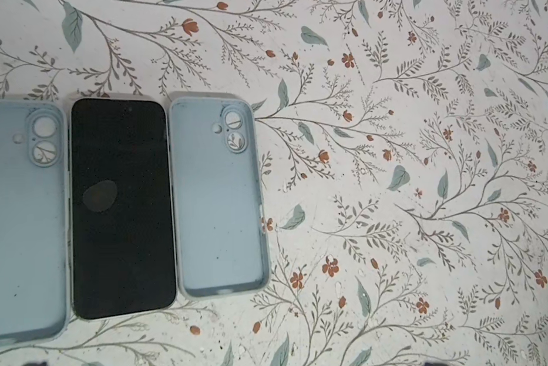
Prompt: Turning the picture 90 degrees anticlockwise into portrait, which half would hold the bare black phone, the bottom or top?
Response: Bottom

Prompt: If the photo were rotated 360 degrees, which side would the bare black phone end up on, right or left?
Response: Left

